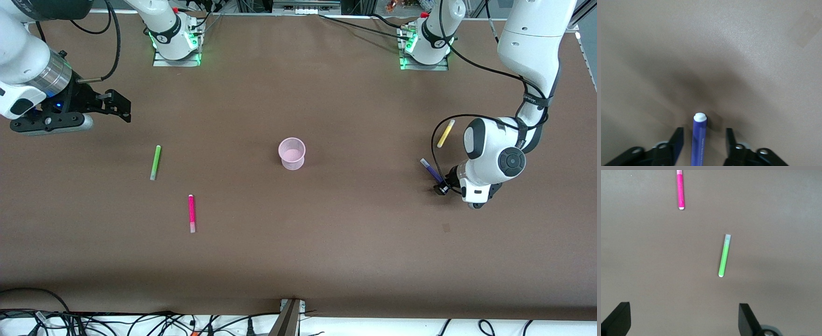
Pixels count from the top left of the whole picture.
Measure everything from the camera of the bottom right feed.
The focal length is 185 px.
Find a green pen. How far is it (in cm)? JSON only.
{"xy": [724, 256], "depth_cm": 55.8}
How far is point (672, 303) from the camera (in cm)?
59.3
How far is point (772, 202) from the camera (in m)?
0.54
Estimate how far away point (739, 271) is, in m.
0.57
